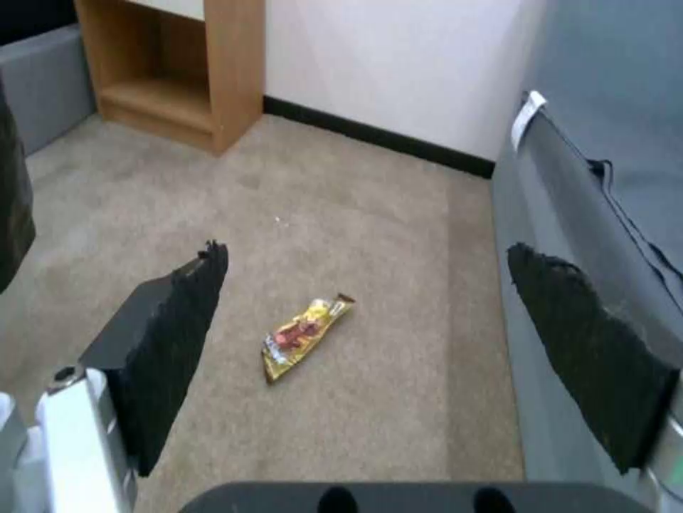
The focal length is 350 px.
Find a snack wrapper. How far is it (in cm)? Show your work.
Position in the image: (295, 339)
Endpoints: (263, 363), (349, 297)
Size in pixels = √((349 - 263)² + (363 - 297)²) = 108 px
Real size ≈ 19.2 cm
Distance from the camera = focal length · real size / size in pixels = 350 · 19.2 / 108 = 62.2 cm
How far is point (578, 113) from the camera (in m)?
0.64
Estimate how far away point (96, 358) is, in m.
0.07
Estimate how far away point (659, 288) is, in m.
0.33
